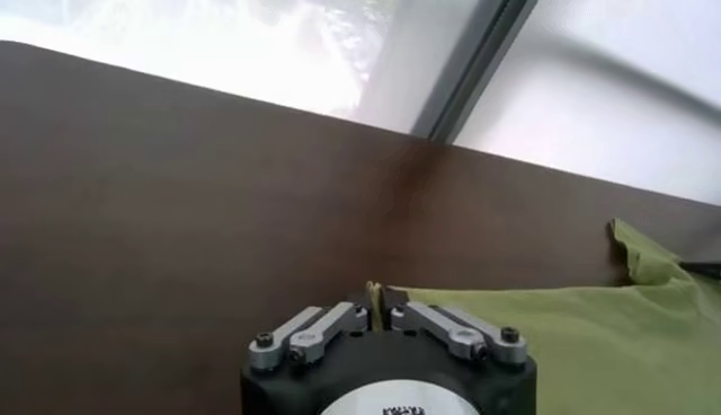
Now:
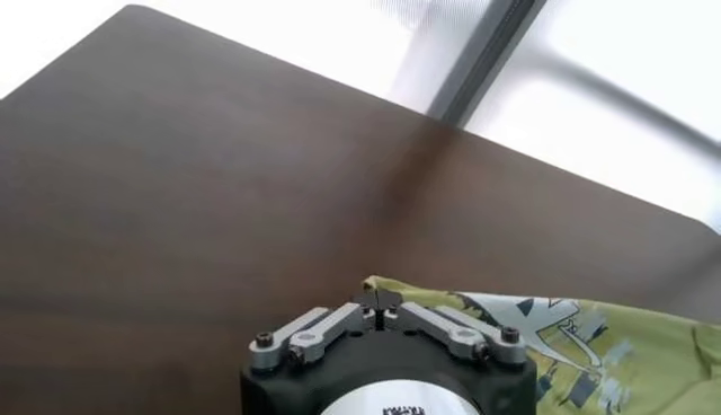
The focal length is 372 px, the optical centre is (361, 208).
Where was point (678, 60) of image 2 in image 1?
[698, 28]
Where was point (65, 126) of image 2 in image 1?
out of view
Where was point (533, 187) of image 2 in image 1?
[564, 220]
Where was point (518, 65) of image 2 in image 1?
[518, 56]
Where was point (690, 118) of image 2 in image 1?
[705, 91]
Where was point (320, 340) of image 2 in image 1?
moved
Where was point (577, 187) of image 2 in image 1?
[606, 202]
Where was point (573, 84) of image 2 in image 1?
[581, 68]
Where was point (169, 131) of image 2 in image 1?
[25, 303]
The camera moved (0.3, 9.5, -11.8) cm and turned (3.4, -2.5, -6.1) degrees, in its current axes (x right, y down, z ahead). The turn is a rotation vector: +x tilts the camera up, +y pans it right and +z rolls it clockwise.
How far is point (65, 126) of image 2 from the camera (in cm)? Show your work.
Same point in image 1: out of view, so can't triangulate
Depth by eye ≈ 24.2 cm
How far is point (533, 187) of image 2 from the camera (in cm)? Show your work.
Same point in image 1: (564, 220)
Lens distortion: small
With the camera's turn undone = (564, 220) rotated by (-3.4, 2.5, 6.1) degrees = (583, 266)
Disparity in y = 266 - 187 = 79 px
Pixels from centre = 266 - 208 = 58 px
Depth = (focal length · move down - pixels from centre · move ahead) / disparity = (372 · 9.5 - 58 · (-11.8)) / 79 = (3534 - (-684.4)) / 79 = 4218.4 / 79 = 53.4 cm
